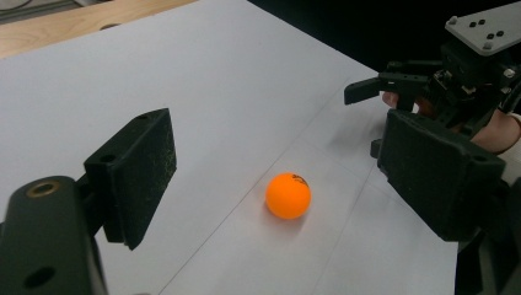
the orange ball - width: 1.5 in
